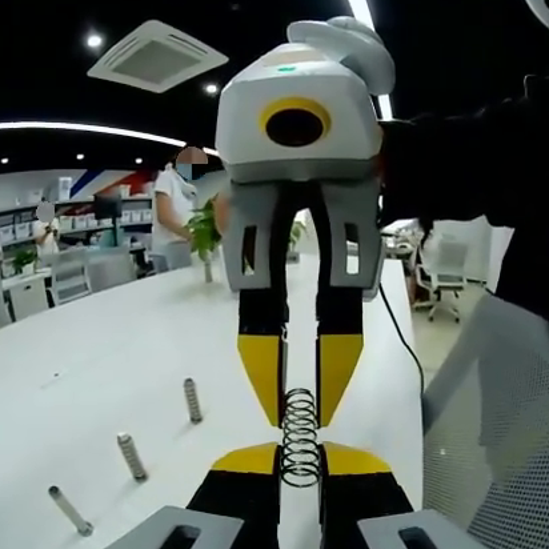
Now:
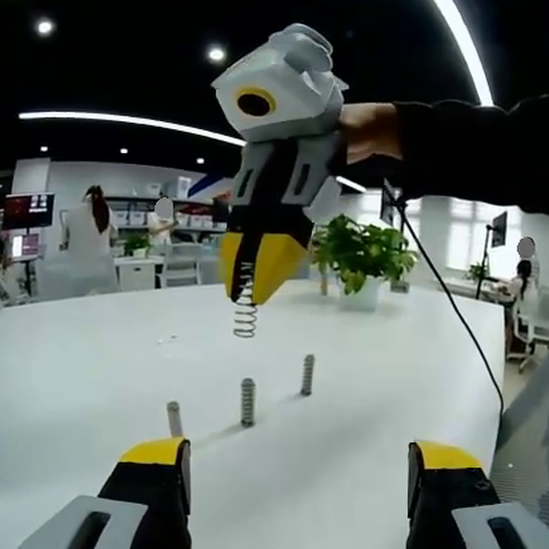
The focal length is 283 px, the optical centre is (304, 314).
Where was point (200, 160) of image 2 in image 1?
[80, 156]
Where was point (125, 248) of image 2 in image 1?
[15, 266]
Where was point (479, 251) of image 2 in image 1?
hidden
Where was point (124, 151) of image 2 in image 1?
[5, 160]
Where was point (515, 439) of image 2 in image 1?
[441, 420]
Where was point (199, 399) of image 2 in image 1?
[89, 454]
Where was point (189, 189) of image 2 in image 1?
[71, 189]
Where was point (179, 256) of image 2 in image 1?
[66, 263]
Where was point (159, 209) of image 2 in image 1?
[41, 216]
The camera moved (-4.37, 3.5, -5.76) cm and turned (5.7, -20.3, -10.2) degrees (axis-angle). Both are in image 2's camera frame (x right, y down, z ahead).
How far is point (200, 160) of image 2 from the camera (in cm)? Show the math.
In image 1: (80, 156)
Lens distortion: too large to triangulate
Estimated depth: about 522.0 cm
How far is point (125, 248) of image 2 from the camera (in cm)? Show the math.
In image 1: (15, 266)
Lens distortion: too large to triangulate
Estimated depth: about 315.5 cm
